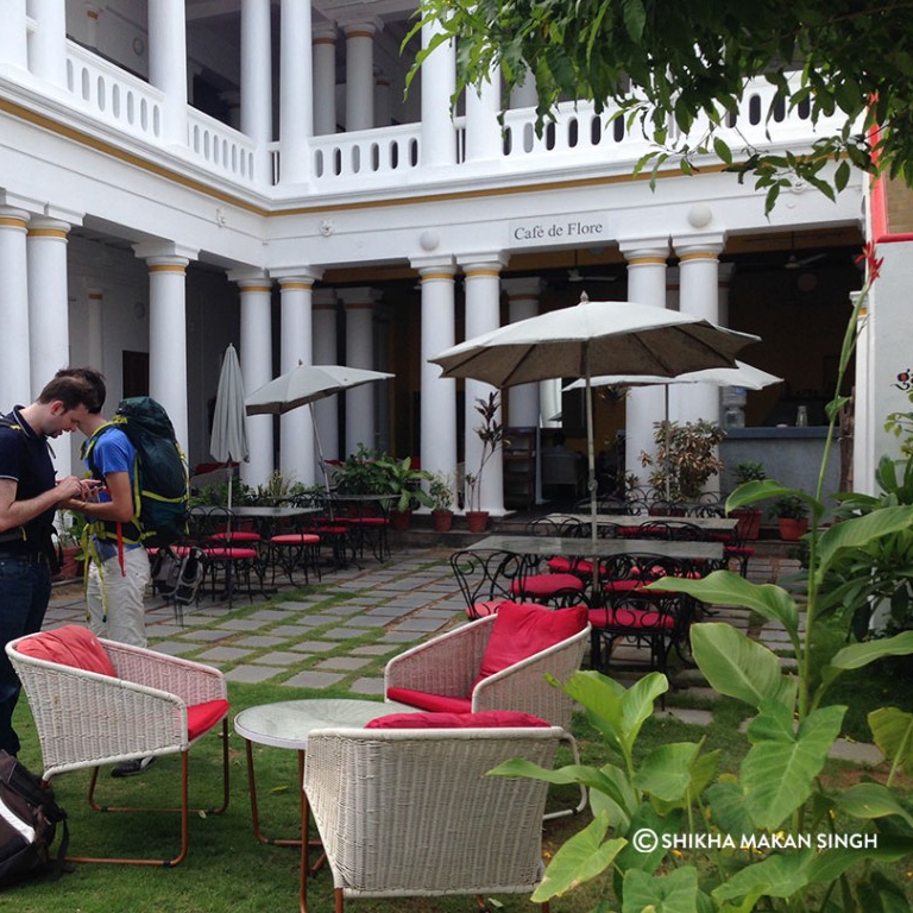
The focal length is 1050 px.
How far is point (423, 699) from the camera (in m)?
4.172
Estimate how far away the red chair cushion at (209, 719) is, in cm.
402.0
